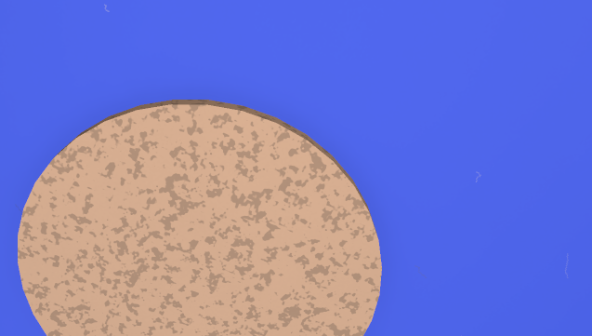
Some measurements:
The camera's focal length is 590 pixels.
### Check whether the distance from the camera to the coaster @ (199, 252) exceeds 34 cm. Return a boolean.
False

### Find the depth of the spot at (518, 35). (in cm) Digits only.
13.8

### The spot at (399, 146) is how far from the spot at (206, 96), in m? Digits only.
0.049

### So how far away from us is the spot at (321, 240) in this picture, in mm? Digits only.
154

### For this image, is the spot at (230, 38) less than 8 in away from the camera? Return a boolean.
True

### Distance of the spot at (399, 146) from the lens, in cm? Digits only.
14.9

